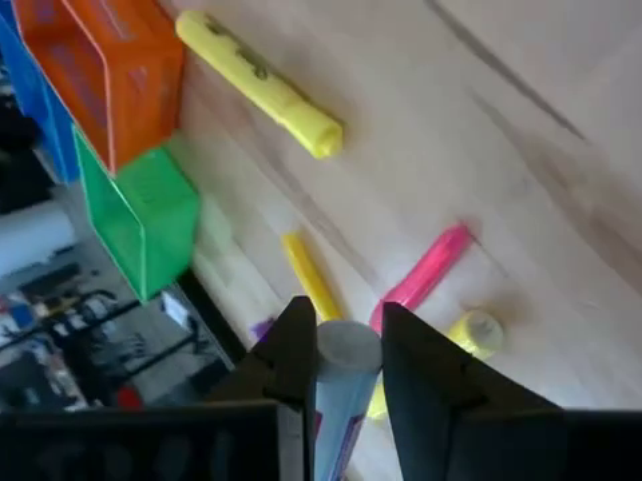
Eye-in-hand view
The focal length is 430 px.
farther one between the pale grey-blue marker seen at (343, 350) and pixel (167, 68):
pixel (167, 68)
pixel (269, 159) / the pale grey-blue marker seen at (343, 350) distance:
0.177 meters
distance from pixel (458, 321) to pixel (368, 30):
0.129 meters
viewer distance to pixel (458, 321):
0.197 meters
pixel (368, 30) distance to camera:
0.166 meters
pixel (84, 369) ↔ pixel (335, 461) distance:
3.221 meters
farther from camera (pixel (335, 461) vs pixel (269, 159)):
pixel (269, 159)
